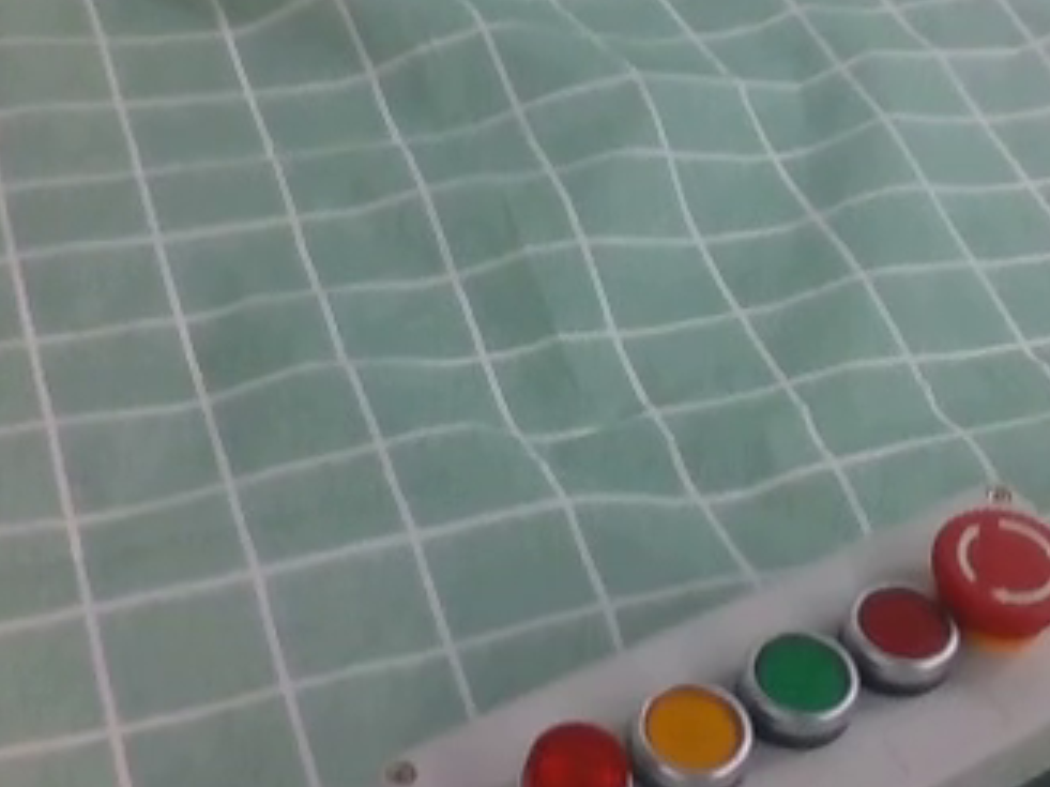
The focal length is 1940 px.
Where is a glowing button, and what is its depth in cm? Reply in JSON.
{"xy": [695, 737], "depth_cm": 45.7}
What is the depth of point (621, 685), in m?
0.480
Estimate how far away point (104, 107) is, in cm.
71.1
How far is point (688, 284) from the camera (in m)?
0.677
